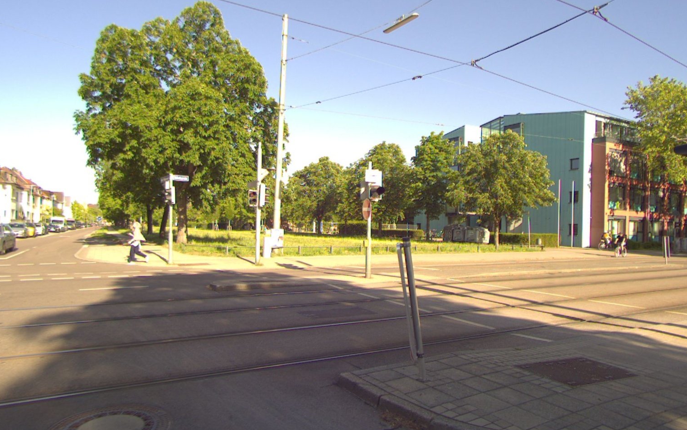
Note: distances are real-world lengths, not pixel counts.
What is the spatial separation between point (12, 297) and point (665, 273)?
2000cm

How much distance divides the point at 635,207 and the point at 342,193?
31.2 m

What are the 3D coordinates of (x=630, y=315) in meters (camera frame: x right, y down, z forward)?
(5.10, 1.72, 8.22)

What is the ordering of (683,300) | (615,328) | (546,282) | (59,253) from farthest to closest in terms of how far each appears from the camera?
(59,253) > (546,282) > (683,300) > (615,328)

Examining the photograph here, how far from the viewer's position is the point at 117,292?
29.0 ft

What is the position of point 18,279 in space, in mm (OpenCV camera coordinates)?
(-8167, 1555, 10755)

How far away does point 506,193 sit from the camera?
113 ft

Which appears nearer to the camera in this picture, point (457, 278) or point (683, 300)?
point (683, 300)

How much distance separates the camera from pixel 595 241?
1816 inches

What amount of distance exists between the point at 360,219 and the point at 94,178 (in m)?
37.5

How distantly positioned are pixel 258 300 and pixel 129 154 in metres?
15.7

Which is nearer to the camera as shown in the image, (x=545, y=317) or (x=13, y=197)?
(x=545, y=317)

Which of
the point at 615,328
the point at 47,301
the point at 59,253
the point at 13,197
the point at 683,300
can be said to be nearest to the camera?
the point at 615,328

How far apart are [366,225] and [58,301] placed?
2312 inches

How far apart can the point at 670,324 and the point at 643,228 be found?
4983cm

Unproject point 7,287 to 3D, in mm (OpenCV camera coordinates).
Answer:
(-7417, 1534, 9425)

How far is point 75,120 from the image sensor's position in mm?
22054

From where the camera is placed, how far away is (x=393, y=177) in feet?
161

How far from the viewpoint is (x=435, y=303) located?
8727 mm

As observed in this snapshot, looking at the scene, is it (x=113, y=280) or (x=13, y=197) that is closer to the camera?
(x=113, y=280)

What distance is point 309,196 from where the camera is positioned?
66.9 metres

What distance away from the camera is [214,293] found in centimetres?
905

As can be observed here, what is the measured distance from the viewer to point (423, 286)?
11064 mm
